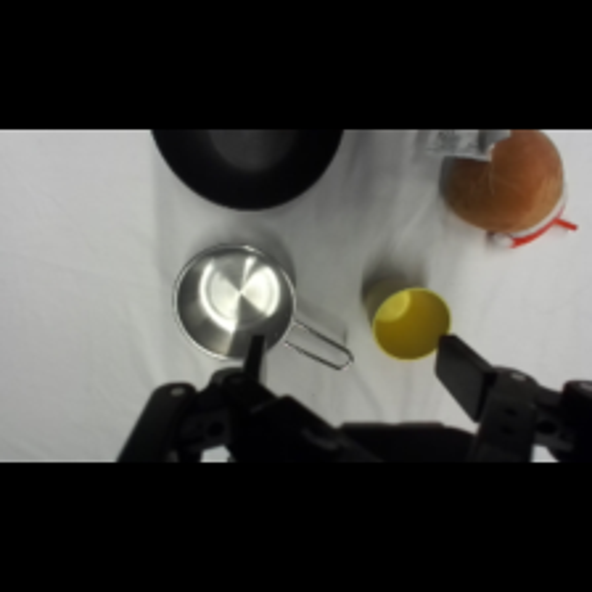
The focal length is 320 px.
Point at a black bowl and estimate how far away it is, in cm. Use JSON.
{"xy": [236, 170], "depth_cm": 34.9}
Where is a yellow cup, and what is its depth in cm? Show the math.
Location: (410, 326)
Endpoints: (385, 350), (439, 296)
Size in the image = √((439 - 385)² + (350 - 296)²) = 76 px
Actual size ≈ 8.2 cm
Distance = focal length · actual size / size in the image = 320 · 8.2 / 76 = 34.5 cm
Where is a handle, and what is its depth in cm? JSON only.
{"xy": [297, 323], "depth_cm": 39.7}
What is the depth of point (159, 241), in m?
0.38
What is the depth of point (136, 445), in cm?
8.0
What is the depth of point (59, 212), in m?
0.37
